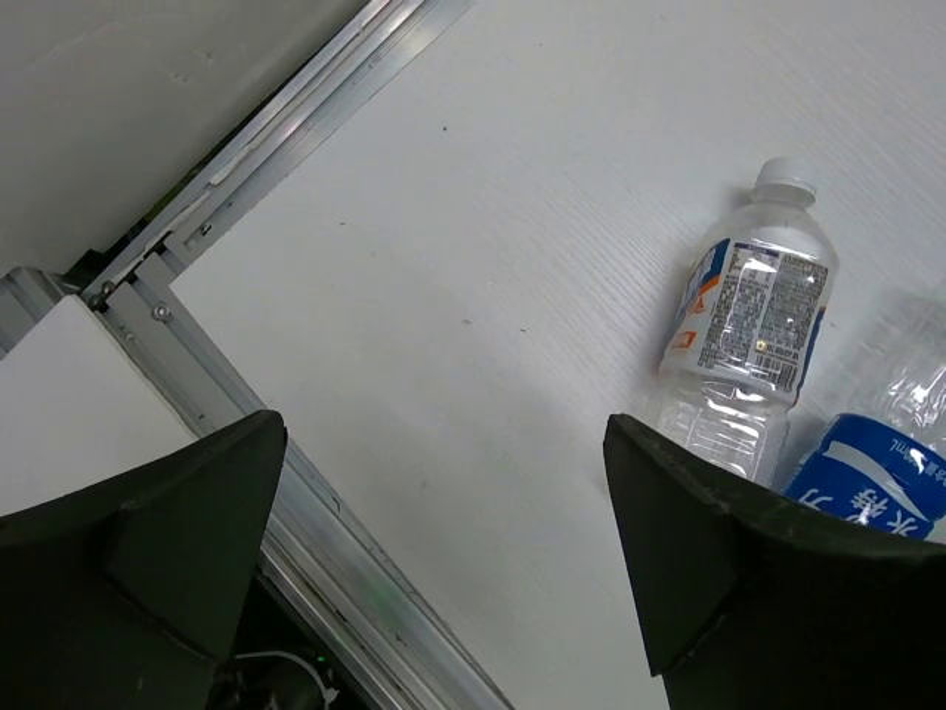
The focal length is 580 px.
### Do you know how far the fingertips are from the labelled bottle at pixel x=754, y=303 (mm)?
208 mm.

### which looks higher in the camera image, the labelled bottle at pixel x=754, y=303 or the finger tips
The labelled bottle at pixel x=754, y=303.

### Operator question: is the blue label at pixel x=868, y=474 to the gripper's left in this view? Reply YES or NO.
NO.

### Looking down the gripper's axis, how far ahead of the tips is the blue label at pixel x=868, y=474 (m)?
0.054 m.

